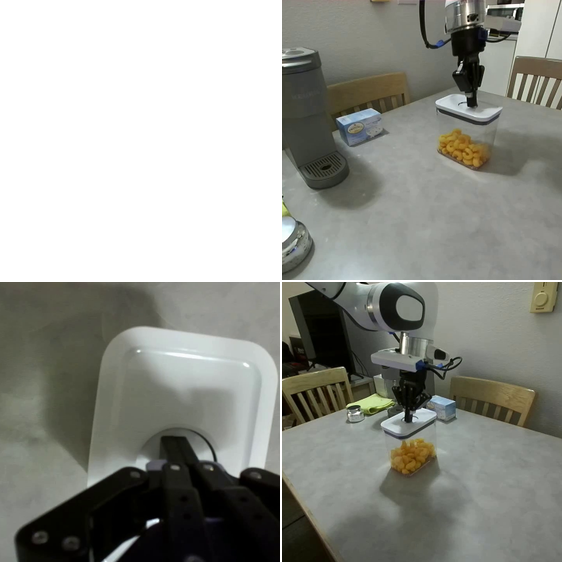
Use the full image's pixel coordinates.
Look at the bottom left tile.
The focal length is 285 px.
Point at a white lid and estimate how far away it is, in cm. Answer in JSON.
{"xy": [179, 379], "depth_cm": 16.3}
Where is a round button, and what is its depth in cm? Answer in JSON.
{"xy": [153, 449], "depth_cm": 17.2}
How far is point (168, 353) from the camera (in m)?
0.160
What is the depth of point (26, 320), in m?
0.307
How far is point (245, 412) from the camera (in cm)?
16.7
